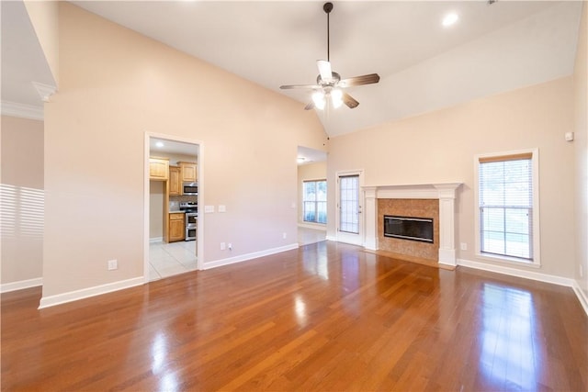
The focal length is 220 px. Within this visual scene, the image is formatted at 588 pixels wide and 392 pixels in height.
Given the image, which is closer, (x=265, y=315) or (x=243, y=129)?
(x=265, y=315)

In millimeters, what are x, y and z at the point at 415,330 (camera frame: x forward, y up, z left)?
(2189, -1361, -1235)

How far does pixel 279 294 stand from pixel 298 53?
3.87 metres

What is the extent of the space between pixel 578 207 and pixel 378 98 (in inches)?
144

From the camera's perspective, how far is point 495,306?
265 centimetres

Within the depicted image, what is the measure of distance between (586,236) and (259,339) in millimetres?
3718

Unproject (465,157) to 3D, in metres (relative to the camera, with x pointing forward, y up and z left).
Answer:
(4.14, 0.74, -3.29)

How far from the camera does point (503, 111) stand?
12.2 feet

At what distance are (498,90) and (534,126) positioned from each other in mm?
822

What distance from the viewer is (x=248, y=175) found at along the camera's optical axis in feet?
15.2

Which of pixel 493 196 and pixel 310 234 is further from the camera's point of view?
pixel 310 234

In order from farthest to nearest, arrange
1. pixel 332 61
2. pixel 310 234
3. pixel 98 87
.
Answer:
pixel 310 234, pixel 332 61, pixel 98 87

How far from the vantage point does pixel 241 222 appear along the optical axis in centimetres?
452

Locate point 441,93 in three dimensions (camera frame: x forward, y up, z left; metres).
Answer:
(4.20, 2.00, -2.87)

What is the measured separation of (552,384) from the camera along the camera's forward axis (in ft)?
5.10

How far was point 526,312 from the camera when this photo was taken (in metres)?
2.51

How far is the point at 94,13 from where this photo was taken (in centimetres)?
294

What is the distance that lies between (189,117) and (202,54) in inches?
45.0

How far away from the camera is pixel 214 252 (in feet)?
13.5

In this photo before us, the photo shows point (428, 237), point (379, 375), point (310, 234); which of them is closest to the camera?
point (379, 375)

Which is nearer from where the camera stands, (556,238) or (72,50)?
(72,50)

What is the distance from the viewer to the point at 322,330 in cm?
218

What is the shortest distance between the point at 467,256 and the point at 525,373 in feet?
9.65
